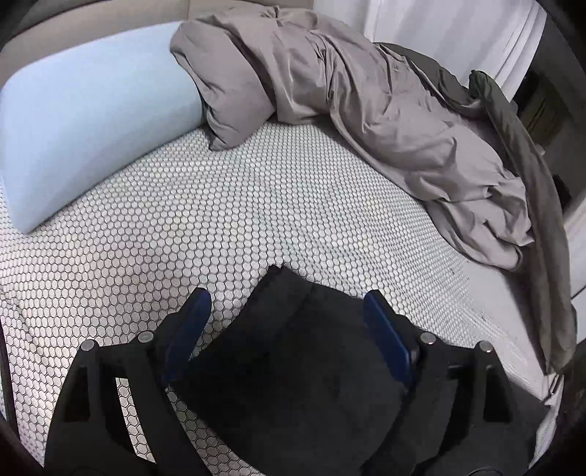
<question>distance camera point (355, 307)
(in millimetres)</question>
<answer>approximately 225 millimetres</answer>
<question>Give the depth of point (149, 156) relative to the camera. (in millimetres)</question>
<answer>approximately 271 millimetres</answer>
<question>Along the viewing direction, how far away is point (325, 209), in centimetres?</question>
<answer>approximately 31.4 centimetres</answer>
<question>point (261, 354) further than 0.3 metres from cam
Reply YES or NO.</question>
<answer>NO</answer>
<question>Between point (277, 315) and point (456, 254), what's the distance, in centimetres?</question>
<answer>approximately 40.3 centimetres</answer>
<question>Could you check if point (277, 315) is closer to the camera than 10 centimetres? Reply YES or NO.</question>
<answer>NO</answer>
